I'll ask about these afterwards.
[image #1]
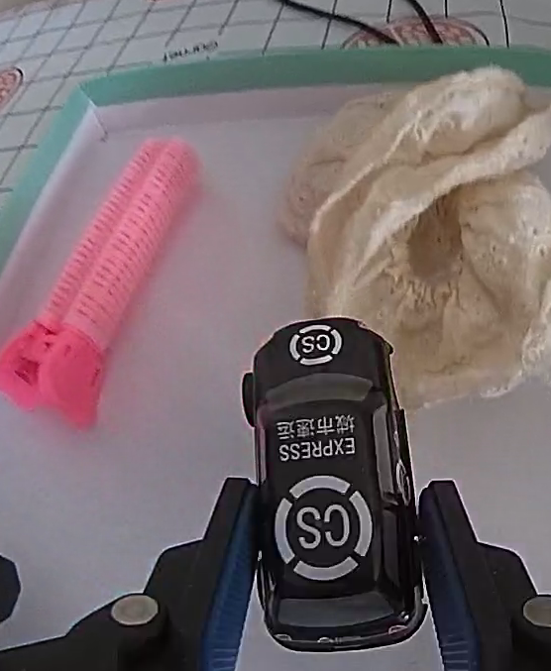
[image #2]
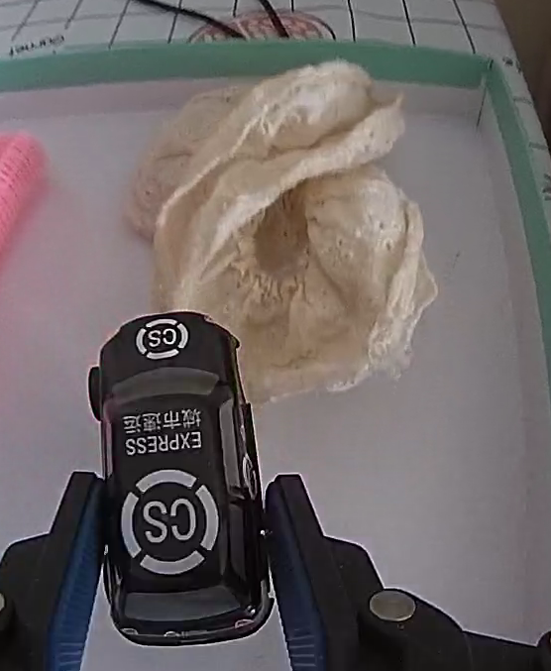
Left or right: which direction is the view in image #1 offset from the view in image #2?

Left.

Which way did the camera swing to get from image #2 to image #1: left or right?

Left.

